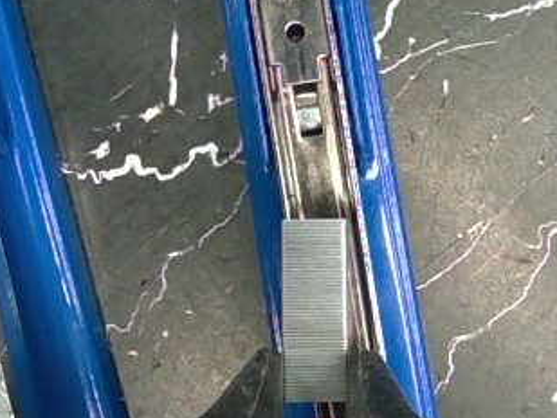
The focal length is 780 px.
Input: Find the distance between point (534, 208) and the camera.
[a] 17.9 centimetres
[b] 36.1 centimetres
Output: a
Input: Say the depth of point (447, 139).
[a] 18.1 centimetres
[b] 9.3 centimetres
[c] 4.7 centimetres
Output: a
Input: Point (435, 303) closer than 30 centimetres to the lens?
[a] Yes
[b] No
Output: a
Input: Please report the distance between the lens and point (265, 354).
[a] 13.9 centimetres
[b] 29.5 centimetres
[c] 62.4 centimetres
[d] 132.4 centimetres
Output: a
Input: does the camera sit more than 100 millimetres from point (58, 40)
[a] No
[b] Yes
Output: b
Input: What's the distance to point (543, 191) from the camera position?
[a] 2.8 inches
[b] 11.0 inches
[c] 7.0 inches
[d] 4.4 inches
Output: c
